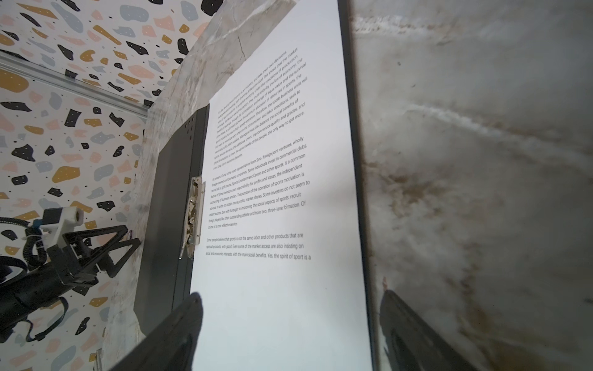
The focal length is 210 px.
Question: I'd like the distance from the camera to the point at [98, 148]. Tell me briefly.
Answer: About 0.668 meters from the camera.

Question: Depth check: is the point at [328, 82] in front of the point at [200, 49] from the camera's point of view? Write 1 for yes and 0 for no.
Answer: 1

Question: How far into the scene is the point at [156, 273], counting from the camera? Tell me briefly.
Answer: Maybe 0.334 meters.

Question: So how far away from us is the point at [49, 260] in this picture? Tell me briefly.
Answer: Looks like 0.349 meters.

